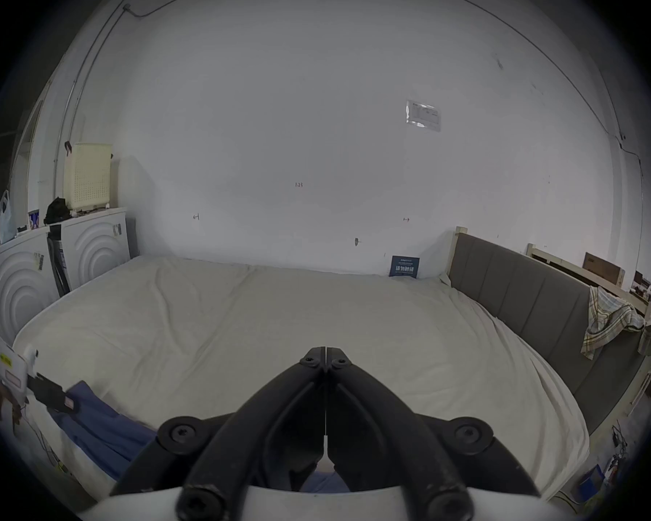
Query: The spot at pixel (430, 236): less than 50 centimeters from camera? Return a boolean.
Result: False
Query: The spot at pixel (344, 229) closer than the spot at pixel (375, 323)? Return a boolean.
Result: False
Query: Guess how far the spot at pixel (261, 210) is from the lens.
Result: 109.4 centimeters.
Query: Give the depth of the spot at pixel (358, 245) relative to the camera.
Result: 114.8 centimeters.
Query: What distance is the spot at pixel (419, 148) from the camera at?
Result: 98.3 centimeters.
